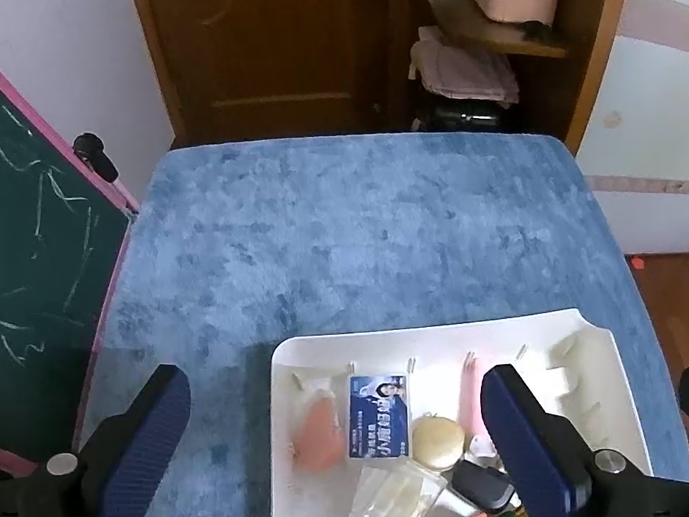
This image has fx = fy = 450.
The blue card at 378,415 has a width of 51 mm.
